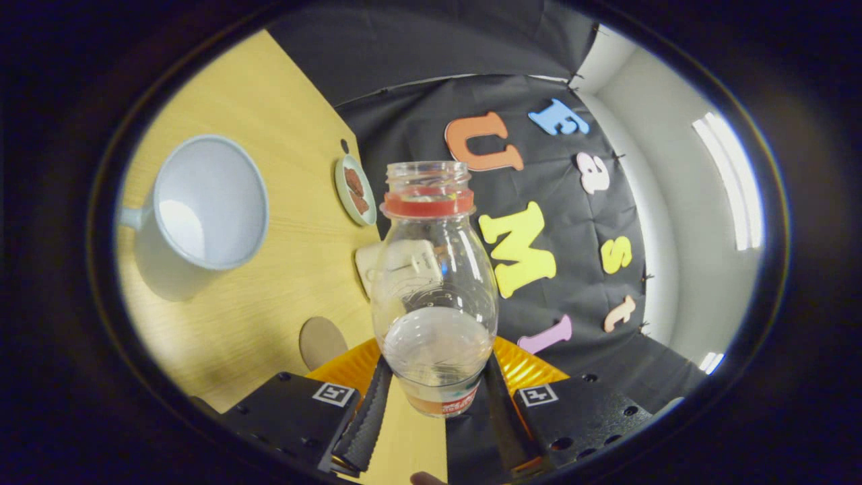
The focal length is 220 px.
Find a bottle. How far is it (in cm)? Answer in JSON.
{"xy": [435, 305], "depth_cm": 8.6}
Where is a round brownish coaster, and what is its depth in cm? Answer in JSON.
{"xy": [321, 339], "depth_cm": 24.0}
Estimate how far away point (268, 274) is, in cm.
19.9
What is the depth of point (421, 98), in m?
0.767
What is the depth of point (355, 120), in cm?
73.2
